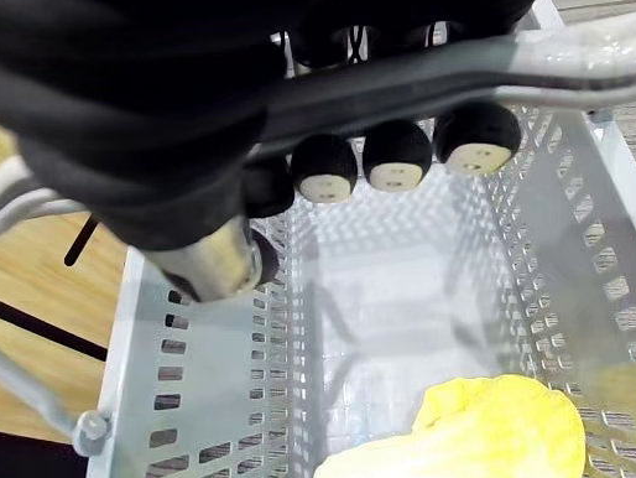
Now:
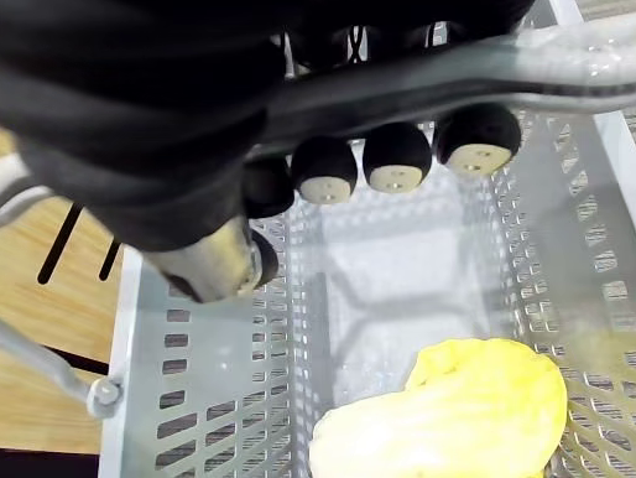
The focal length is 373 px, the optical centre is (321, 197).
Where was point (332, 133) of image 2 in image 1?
on the gripper
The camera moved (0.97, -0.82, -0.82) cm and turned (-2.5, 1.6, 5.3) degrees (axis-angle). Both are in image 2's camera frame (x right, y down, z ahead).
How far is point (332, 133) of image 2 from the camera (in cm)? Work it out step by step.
In image 1: it moves with the camera, so can't triangulate
Depth ≈ 9.2 cm
